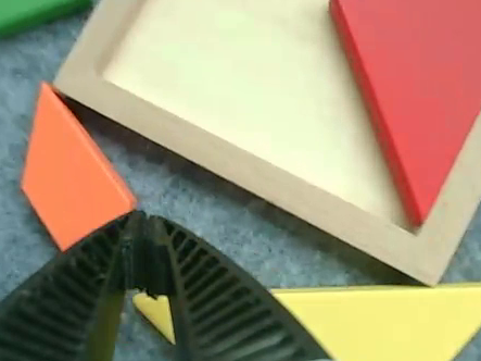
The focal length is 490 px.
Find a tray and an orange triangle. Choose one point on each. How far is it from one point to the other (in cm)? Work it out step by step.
Tray: at (254, 166), depth ≈ 13.5 cm
Orange triangle: at (73, 171), depth ≈ 14.4 cm
Offset across the image ≈ 5.2 cm
Depth offset = 14.4 − 13.5 = 0.9 cm
Distance = √(offset across the image² + depth offset²) = √(5.2² + 0.9²) = 5.3 cm
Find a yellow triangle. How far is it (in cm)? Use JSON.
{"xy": [383, 328], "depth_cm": 12.2}
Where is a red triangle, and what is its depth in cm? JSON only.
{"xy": [428, 57], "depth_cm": 13.1}
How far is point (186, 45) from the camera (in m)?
0.151
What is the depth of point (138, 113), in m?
0.144
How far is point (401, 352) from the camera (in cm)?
12.0
